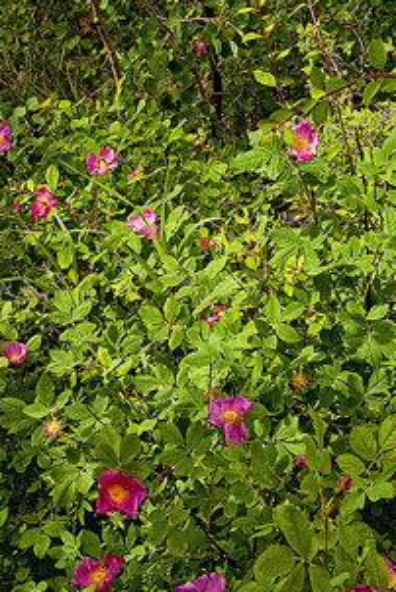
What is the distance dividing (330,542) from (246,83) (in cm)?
234

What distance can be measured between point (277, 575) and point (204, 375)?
40 centimetres

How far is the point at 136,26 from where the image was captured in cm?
366

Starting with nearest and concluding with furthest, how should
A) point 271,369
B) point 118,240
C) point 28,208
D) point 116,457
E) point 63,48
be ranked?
point 116,457
point 271,369
point 118,240
point 28,208
point 63,48

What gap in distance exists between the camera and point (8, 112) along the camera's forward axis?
3502 millimetres

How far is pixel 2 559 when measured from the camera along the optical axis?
172 cm

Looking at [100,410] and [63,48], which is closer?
[100,410]

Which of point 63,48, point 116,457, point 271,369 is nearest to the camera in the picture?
point 116,457

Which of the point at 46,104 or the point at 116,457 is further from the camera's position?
the point at 46,104

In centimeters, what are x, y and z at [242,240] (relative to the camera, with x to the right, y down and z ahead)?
(9, -11, 188)

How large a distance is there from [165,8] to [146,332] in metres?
2.35

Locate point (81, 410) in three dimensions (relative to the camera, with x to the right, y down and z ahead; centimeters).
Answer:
(-17, 17, 143)

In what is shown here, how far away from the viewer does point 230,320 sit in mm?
1554

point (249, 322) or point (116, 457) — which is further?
point (249, 322)

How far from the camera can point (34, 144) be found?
2.24m

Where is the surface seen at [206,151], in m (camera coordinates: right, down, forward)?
(0.03, -0.40, 2.69)

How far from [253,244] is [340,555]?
2.71 ft

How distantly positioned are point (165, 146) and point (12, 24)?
217cm

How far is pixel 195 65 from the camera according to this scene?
115 inches

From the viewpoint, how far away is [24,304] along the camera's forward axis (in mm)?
2037

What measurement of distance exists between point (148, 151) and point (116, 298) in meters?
0.58

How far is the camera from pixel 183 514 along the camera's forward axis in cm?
133

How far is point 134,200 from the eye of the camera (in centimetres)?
225
